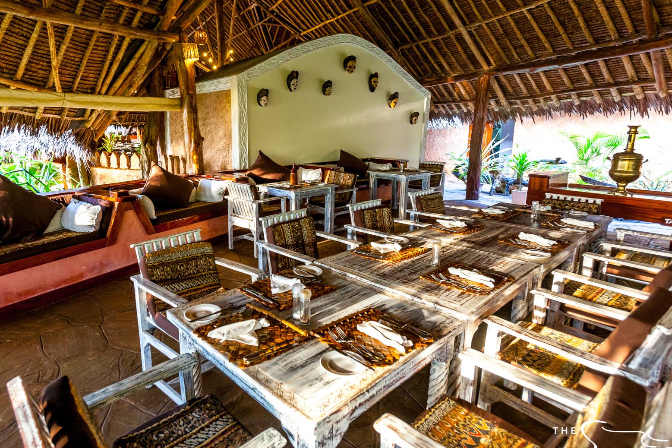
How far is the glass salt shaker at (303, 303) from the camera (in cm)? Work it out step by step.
Opposite edges: (303, 286), (302, 324)
Actual span ≈ 15.5 cm
Span in the image = √((303 − 302)² + (324 − 286)²) = 38 px
Focal length ≈ 370 px
Depth = focal length × actual span ÷ span in the image = 370 × 15.5 ÷ 38 = 150.9 cm
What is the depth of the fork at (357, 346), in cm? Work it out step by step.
Opposite edges: (327, 330), (377, 362)
Actual span ≈ 22.0 cm
Span in the image = √((377 − 327)² + (362 − 330)²) = 59 px
Depth = focal length × actual span ÷ span in the image = 370 × 22.0 ÷ 59 = 138.0 cm
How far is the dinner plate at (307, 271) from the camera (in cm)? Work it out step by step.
Opposite edges: (292, 271), (322, 271)
Actual span ≈ 16.2 cm
Span in the image = 322 − 292 = 30 px
Depth = focal length × actual span ÷ span in the image = 370 × 16.2 ÷ 30 = 199.8 cm
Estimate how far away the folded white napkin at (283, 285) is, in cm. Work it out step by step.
Opposite edges: (270, 283), (300, 283)
Actual span ≈ 14.6 cm
Span in the image = 300 − 270 = 30 px
Depth = focal length × actual span ÷ span in the image = 370 × 14.6 ÷ 30 = 180.1 cm
